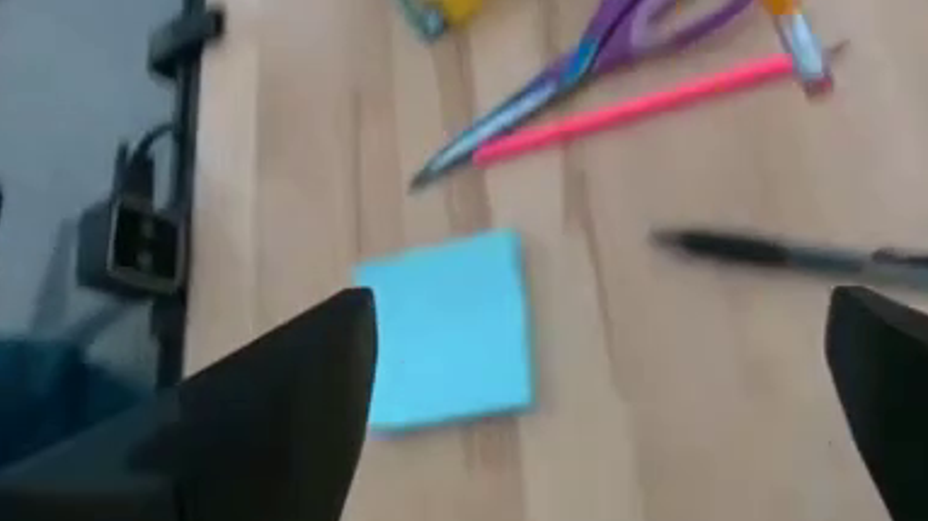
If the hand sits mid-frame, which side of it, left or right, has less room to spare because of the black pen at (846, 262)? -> right
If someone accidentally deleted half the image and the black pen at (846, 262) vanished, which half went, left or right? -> right
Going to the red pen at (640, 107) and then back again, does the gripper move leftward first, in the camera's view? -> no
